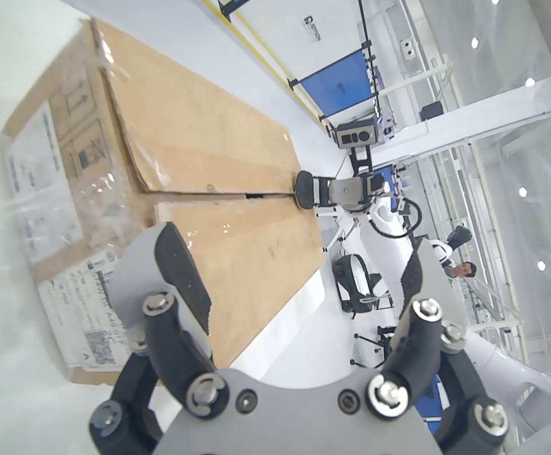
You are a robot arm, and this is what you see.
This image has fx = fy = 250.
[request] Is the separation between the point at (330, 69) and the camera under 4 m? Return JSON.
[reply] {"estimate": true}
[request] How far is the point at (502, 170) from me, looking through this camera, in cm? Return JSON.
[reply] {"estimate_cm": 574.5}
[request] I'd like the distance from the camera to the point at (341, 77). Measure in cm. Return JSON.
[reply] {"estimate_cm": 325.7}
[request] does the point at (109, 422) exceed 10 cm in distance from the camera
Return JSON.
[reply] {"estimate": false}
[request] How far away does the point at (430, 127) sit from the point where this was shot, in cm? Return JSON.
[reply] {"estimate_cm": 523.8}
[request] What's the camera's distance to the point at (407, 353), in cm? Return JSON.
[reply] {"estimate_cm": 6.5}
